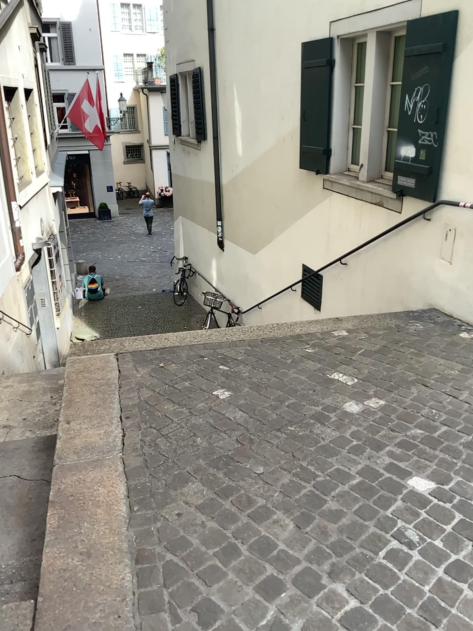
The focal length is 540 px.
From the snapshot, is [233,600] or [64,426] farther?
[64,426]

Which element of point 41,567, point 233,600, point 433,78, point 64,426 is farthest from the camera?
point 433,78

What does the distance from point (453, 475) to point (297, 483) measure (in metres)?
0.69

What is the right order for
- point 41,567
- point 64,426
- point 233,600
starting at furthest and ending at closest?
point 64,426
point 41,567
point 233,600

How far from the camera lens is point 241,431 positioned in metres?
2.80

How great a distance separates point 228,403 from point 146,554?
1169 mm

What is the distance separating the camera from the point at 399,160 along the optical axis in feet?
15.1

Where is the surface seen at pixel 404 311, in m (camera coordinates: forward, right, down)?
(4.48, 1.39, -0.03)

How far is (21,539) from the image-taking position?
268cm

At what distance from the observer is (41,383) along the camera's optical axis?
16.0 feet

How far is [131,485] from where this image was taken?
241cm

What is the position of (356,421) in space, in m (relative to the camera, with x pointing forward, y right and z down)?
(2.86, 0.63, 0.56)

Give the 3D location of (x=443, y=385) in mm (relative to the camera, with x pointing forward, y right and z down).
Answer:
(3182, 1209, 411)

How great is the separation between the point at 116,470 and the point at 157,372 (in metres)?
1.06

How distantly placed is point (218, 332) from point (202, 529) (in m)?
2.17

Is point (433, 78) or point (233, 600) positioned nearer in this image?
point (233, 600)

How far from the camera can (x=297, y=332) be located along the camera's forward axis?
4102 millimetres

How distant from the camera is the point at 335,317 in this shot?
4558 mm

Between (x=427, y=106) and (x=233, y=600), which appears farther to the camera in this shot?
(x=427, y=106)

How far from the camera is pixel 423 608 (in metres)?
1.78

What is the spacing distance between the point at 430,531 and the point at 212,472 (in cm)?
94

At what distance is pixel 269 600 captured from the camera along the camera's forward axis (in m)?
1.82

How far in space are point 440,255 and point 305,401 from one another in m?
2.01
